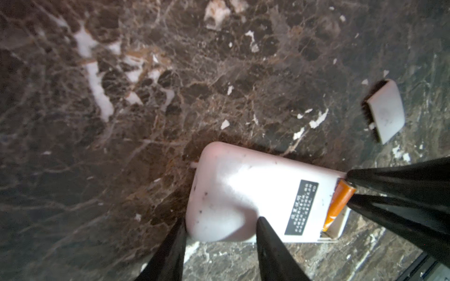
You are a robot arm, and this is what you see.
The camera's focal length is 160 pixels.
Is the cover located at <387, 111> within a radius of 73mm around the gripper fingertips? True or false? false
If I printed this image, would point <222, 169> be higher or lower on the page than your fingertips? higher
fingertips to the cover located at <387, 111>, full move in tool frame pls right by 154mm, up by 42mm, forward by 74mm
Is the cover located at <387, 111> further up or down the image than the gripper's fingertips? up
